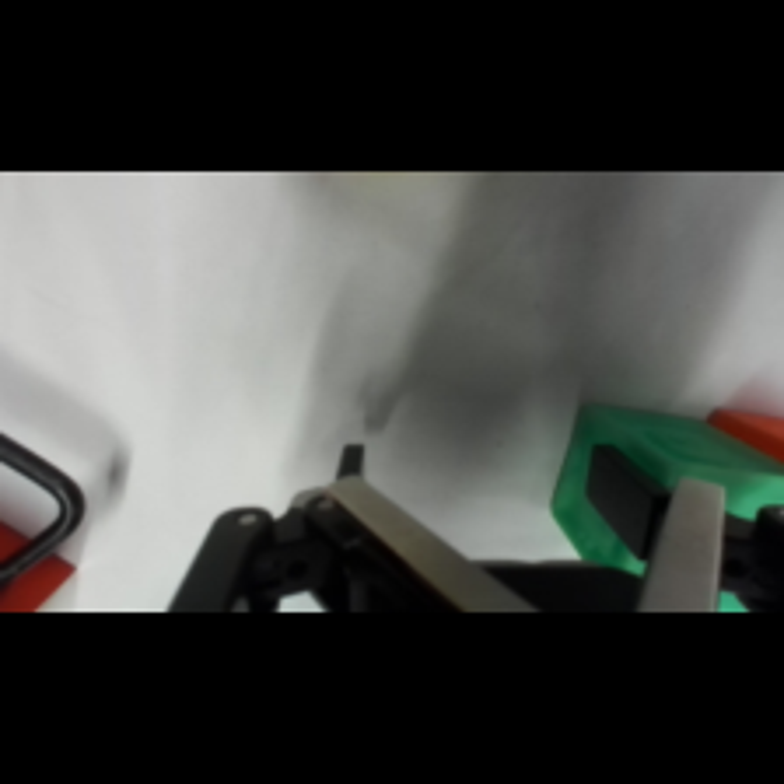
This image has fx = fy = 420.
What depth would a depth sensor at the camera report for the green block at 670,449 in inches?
5.2 in
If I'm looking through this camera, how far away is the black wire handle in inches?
6.1 in
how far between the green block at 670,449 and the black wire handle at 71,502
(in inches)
8.1 in
